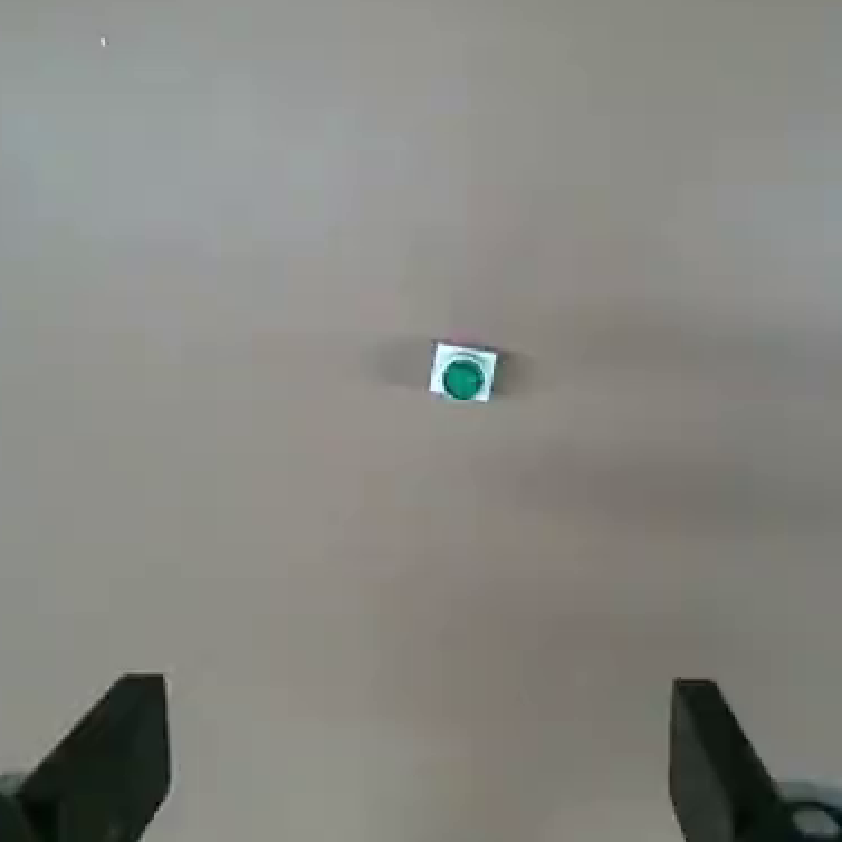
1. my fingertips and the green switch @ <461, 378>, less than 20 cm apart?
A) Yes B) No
B)
